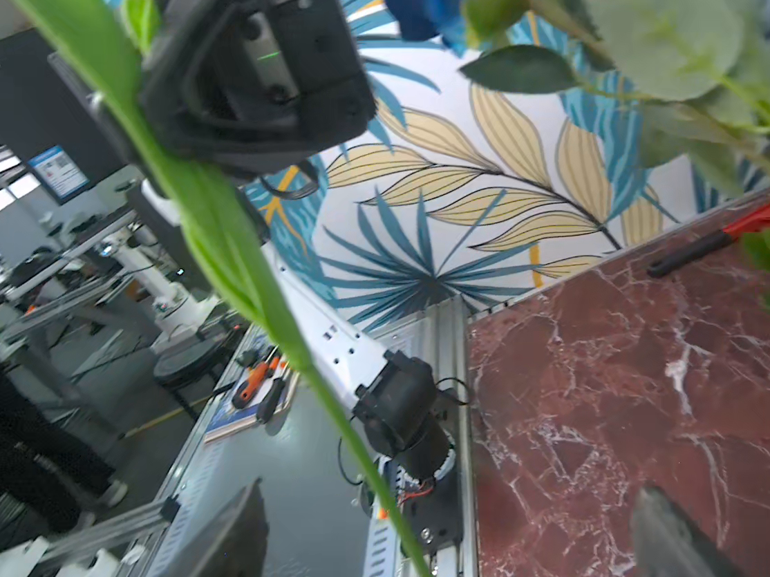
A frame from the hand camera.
lateral correction for the leaf at (670, 30): right by 0.072 m
the leaf at (670, 30) forward offset from the gripper tips along the tool axis: 0.101 m
